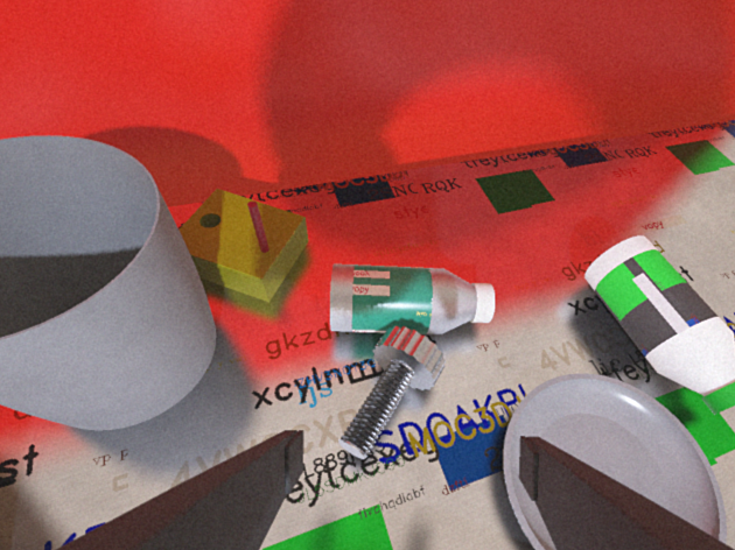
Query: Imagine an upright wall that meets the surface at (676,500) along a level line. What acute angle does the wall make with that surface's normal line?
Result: roughly 21°
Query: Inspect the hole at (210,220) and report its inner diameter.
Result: roughly 16 mm
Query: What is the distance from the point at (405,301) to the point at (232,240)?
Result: roughly 144 mm
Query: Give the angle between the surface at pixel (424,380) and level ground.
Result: roughly 90°
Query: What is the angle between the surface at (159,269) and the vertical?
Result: roughly 0°
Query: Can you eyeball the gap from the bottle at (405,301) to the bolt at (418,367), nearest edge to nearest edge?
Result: roughly 4 mm
